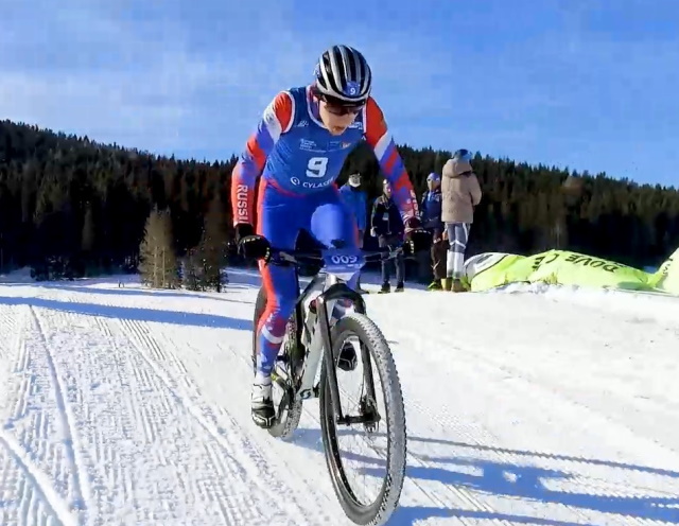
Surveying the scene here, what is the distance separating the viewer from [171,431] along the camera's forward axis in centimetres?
433

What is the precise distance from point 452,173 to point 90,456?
29.9 ft

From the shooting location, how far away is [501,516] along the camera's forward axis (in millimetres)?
3258

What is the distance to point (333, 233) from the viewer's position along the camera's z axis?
12.3 feet

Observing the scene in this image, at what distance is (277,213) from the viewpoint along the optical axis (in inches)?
170

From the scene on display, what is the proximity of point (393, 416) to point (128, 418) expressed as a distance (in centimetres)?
225

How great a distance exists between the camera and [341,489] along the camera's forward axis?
332 centimetres

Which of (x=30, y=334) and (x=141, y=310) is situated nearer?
(x=30, y=334)

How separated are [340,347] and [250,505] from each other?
84 centimetres

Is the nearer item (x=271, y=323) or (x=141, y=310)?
(x=271, y=323)

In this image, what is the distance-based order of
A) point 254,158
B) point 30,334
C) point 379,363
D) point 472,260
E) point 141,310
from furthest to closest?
point 472,260 > point 141,310 > point 30,334 > point 254,158 > point 379,363

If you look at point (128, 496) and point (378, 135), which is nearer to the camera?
point (128, 496)

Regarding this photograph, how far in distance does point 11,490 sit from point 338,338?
1.67 metres

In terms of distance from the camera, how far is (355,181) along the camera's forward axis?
12.9 m

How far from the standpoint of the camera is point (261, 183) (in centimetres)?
444

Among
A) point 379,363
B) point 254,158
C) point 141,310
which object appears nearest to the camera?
point 379,363

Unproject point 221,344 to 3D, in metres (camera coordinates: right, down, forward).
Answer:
(-1.21, 0.83, 7.29)

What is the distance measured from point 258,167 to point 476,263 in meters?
11.9

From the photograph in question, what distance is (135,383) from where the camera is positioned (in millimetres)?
5469

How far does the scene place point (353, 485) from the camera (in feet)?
11.0

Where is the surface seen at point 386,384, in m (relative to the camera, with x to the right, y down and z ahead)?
(0.20, 0.52, 3.04)

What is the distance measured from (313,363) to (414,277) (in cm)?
7372

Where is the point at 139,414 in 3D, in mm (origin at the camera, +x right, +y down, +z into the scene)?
(-1307, 988, 4668)
